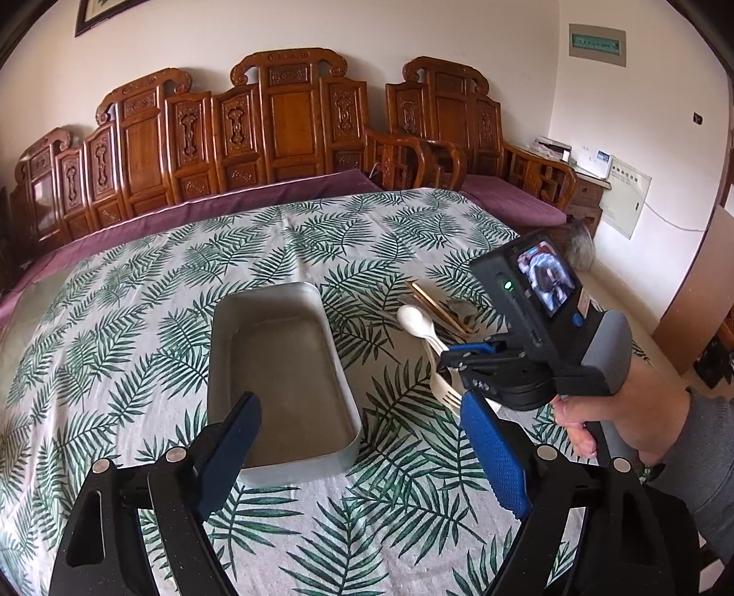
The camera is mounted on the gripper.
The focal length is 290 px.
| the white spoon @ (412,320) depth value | 33.3 cm |
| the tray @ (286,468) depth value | 17.8 cm |
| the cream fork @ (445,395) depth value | 27.2 cm |
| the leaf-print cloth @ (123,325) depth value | 33.6 cm |
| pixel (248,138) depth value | 106.3 cm |
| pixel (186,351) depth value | 31.1 cm |
